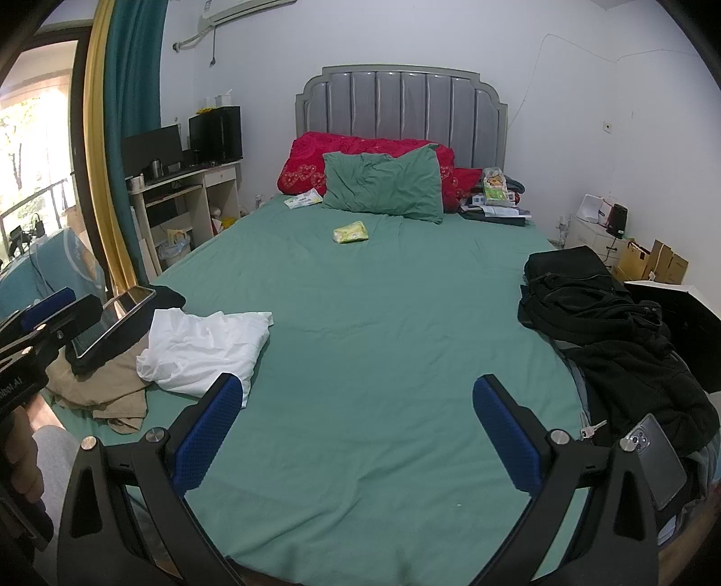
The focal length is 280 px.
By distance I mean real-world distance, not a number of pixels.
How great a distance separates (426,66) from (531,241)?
4.380 ft

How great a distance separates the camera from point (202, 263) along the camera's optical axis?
826 millimetres

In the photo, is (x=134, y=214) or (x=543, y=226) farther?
(x=543, y=226)

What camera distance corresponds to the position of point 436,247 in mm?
918

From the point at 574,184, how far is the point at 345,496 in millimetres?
2368

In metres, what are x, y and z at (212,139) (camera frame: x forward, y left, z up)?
(1.535, 1.040, 1.135)

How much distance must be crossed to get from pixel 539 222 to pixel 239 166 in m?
2.38

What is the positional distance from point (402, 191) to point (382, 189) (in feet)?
0.32

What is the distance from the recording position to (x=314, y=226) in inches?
42.89

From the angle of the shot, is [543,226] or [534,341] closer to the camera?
[534,341]

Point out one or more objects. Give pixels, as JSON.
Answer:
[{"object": "tan garment", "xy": [97, 383]}, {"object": "phone", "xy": [658, 460]}]

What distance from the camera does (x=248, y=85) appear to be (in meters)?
1.49

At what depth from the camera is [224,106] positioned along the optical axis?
1.44 metres

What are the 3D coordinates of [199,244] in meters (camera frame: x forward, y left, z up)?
(1.830, 1.213, 0.417)

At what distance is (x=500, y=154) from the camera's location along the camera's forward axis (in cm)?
152.1

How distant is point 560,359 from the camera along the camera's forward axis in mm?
454

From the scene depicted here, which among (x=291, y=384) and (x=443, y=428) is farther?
(x=291, y=384)

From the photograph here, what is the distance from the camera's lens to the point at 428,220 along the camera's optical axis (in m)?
1.16
